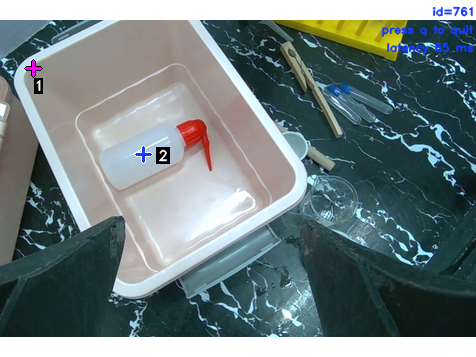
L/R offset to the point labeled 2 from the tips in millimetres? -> 93 to the left
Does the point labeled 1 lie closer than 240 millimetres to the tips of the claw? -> no
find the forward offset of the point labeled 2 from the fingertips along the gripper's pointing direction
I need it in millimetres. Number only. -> 204
